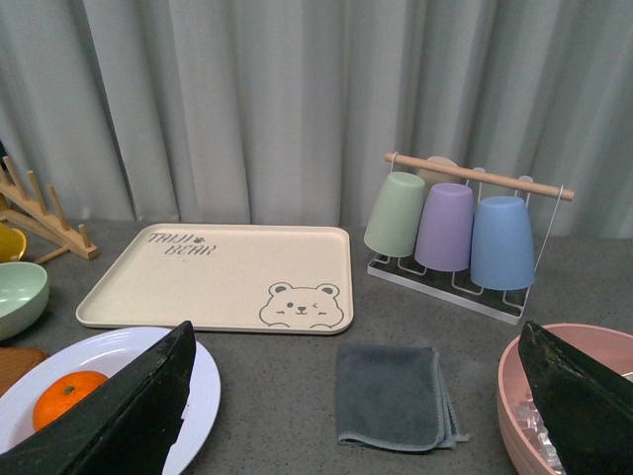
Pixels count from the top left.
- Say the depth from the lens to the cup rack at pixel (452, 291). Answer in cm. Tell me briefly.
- I'd estimate 59.1 centimeters.
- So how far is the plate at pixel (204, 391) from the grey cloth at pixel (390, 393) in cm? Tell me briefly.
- About 19.8 centimeters, straight-line.
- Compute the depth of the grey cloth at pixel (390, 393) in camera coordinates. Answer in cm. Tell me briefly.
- I'd estimate 42.9 centimeters.
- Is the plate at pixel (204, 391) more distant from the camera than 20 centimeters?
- yes
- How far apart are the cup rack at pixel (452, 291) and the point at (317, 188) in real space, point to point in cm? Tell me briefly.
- 30.3 centimeters or so.
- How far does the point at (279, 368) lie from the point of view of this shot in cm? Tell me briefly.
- Maybe 47.0 centimeters.
